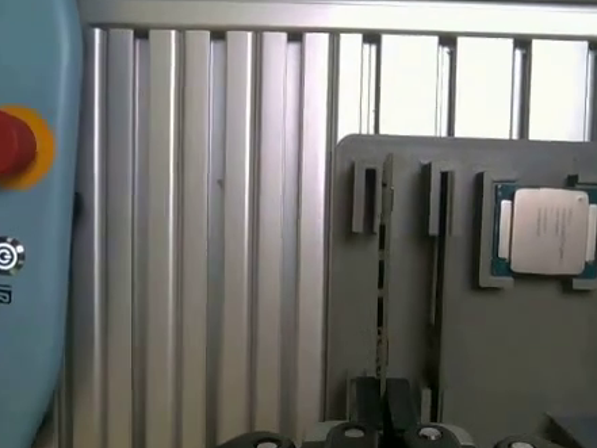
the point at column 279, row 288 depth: 28.4 centimeters
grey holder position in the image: column 538, row 347
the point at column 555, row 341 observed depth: 26.8 centimeters
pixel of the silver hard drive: silver hard drive not found
